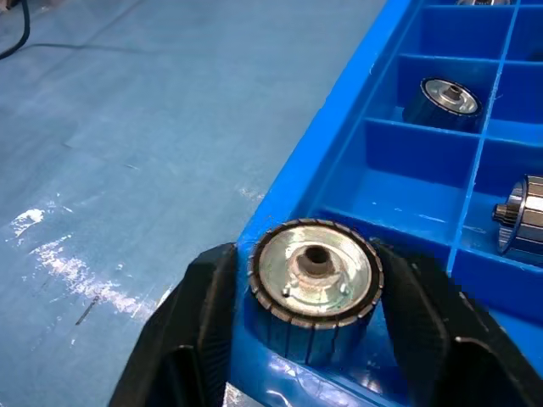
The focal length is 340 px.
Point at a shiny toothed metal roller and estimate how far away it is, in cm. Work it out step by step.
Position in the image: (316, 275)
Endpoints: (282, 355), (338, 223)
Apparent size = √((338 - 282)² + (355 - 223)²) = 143 px
True size ≈ 4.1 cm
Distance = focal length × true size / apparent size = 340 × 4.1 / 143 = 9.7 cm
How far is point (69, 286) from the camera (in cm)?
18.4
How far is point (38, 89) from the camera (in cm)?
34.5
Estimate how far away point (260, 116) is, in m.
0.25
